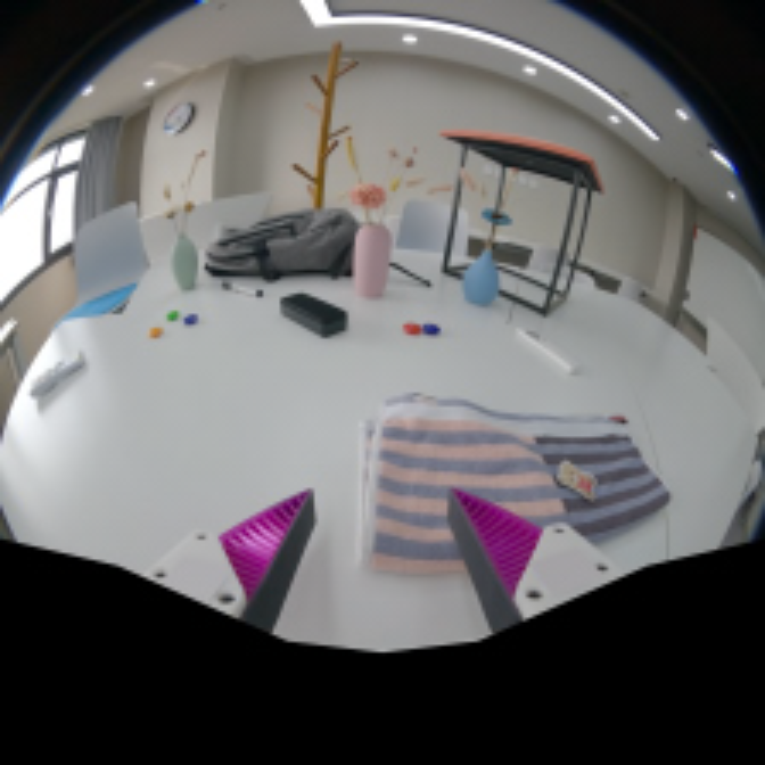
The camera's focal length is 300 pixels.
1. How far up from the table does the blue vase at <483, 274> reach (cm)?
10.5 centimeters
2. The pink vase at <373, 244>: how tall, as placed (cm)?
14.7 centimeters
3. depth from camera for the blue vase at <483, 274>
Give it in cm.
61.3 centimeters
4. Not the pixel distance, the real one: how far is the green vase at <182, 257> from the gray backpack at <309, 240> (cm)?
32.6 centimeters
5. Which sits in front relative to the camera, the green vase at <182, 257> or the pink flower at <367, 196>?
the pink flower
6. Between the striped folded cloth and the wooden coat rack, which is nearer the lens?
the striped folded cloth
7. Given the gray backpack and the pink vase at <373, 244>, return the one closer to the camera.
the pink vase
